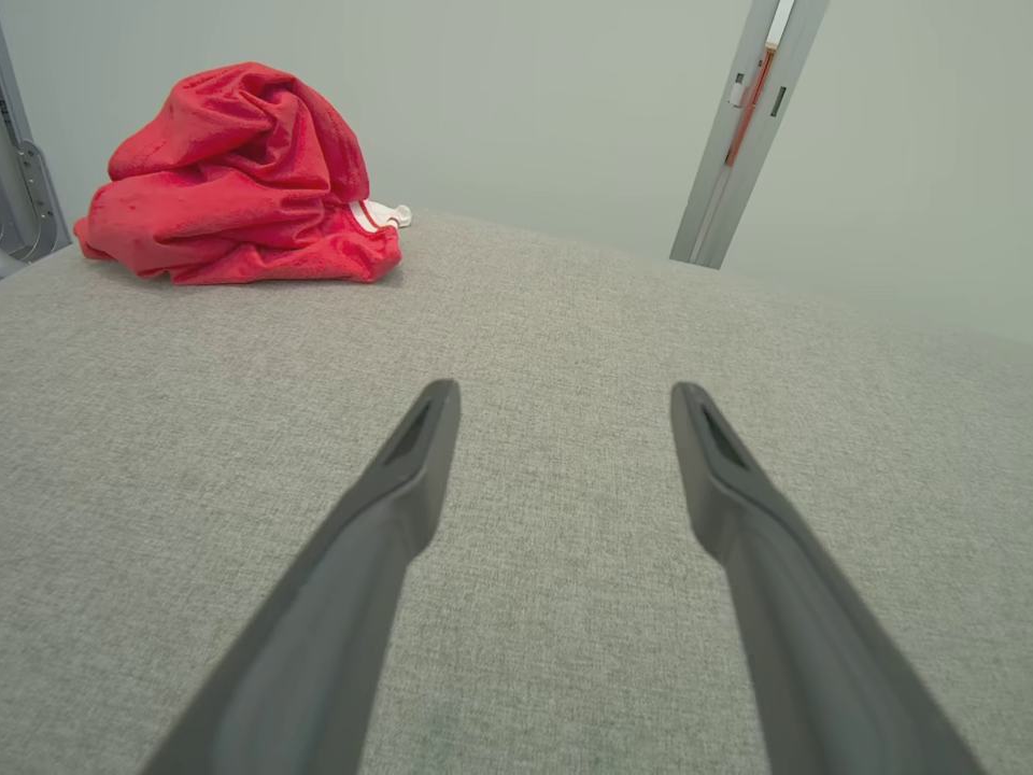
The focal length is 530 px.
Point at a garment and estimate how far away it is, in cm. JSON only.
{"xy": [230, 202], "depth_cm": 29.0}
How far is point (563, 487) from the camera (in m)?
0.226
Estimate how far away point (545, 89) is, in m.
0.687
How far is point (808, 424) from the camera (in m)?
0.287
